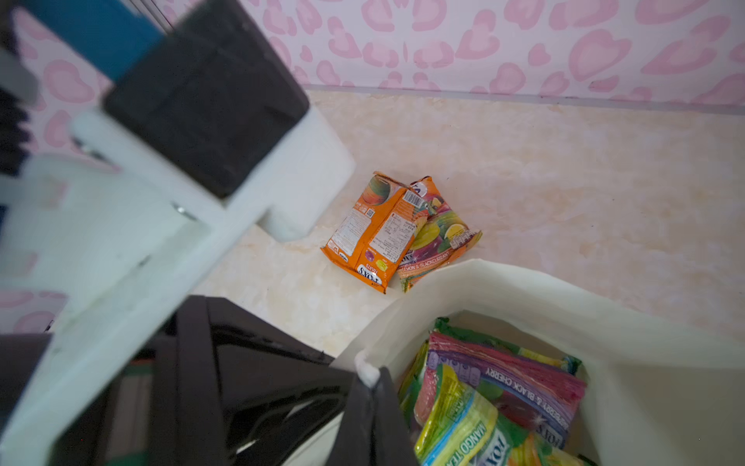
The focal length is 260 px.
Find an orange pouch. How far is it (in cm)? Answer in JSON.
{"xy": [371, 240], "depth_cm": 38.4}
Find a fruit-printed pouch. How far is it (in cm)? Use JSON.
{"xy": [446, 238], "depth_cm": 35.7}
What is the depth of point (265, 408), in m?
0.079
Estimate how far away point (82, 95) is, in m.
0.546
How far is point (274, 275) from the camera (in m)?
0.442
